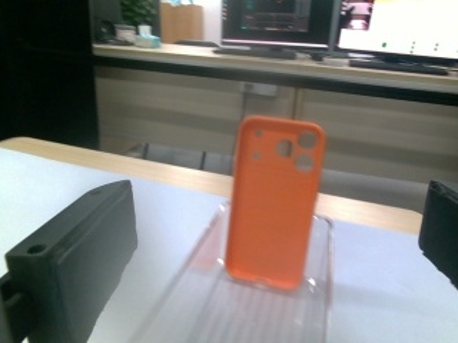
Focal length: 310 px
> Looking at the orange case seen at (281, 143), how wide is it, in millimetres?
Approx. 74mm.
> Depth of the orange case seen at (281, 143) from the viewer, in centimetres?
Approx. 27.1cm.
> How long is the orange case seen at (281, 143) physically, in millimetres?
Approx. 153mm.
